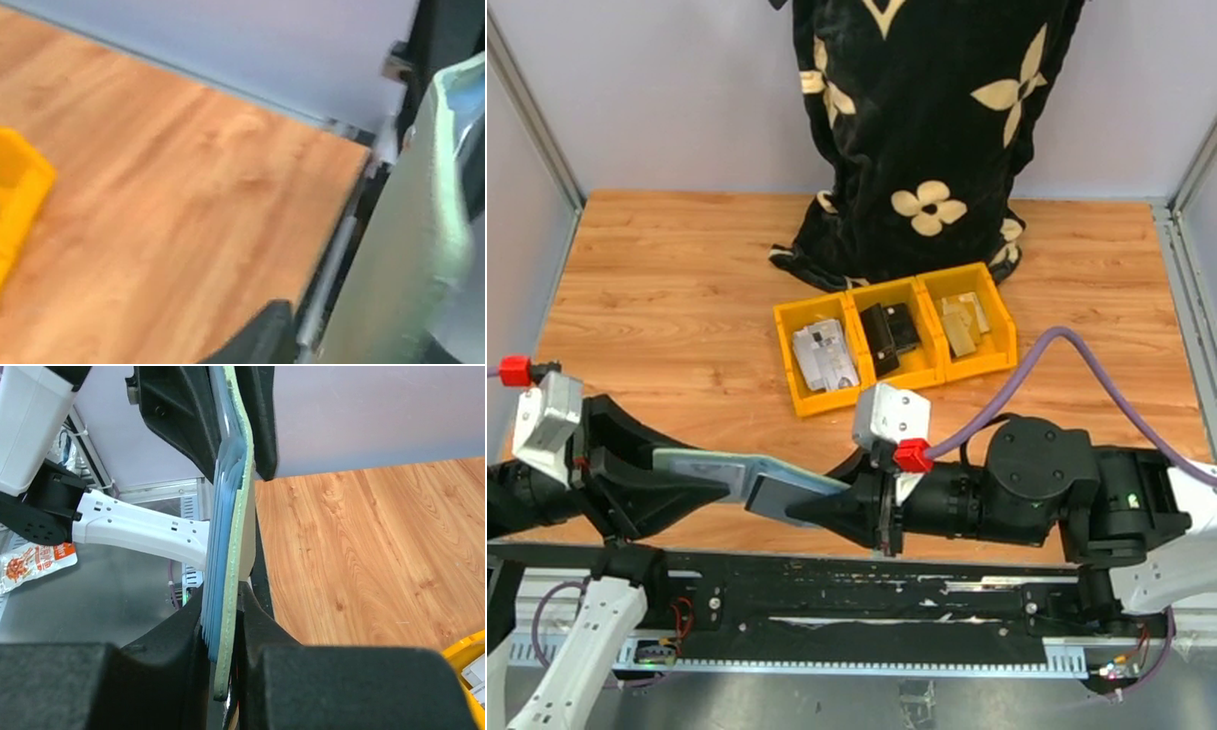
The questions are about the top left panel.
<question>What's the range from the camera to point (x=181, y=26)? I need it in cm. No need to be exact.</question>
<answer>101 cm</answer>
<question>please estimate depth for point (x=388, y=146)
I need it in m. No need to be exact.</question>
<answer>0.89 m</answer>
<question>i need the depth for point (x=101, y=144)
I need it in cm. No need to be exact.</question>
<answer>81 cm</answer>
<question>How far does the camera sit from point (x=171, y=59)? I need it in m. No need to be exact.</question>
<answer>1.05 m</answer>
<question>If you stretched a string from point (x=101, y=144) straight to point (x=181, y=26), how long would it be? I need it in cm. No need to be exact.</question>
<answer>29 cm</answer>
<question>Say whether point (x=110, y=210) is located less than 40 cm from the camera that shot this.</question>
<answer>no</answer>
